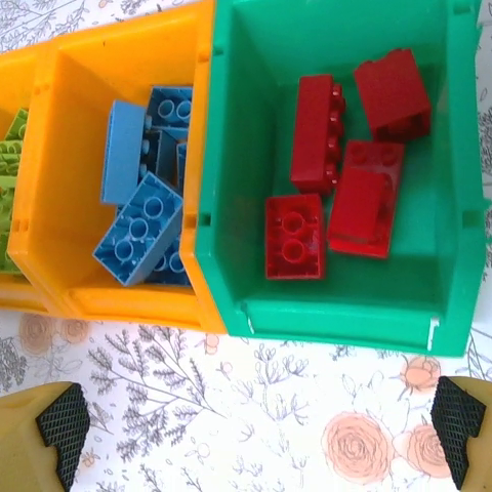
Q1. Which direction, left or right, in the camera's frame, would you tell someone to slide the gripper so it sits level with the blue brick at (146, 228) side to side?
A: right B: left
A1. B: left

Q2. If the camera swivels sideways, in which direction, left or right, is the blue brick at (146, 228) lost before it is ever centred?
A: left B: right
A2. B: right

